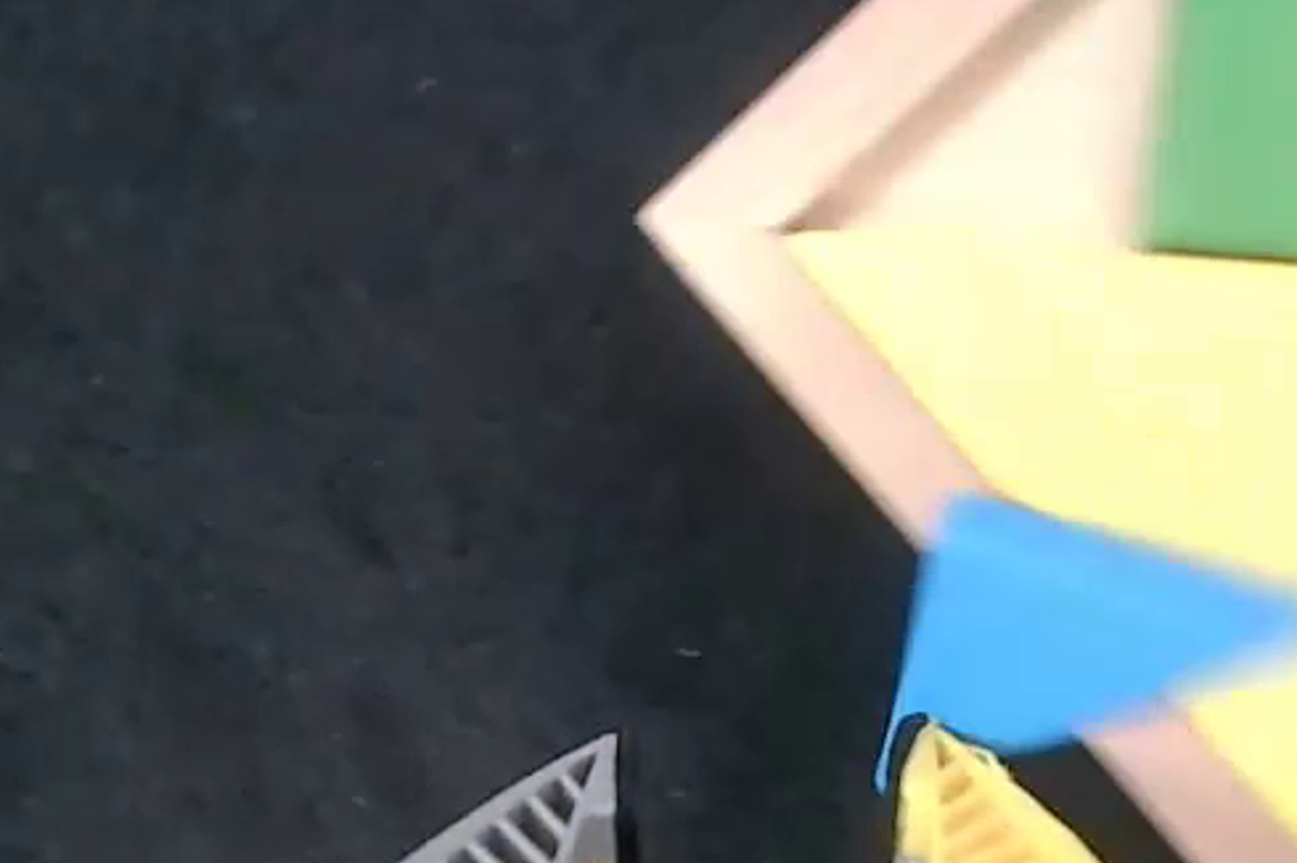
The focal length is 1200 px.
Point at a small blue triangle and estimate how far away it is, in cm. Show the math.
Pixel: (1083, 634)
Endpoints: (1058, 520), (1107, 726)
Apparent size = √((1107 − 1058)² + (726 − 520)²) = 212 px
Physical size ≈ 2.3 cm
Distance = focal length × physical size ÷ apparent size = 1200 × 2.3 ÷ 212 = 13.0 cm
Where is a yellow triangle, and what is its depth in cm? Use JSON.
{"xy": [1120, 393], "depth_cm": 12.4}
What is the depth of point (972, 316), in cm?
12.4
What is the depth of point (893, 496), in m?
0.127
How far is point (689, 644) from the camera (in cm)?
13.4
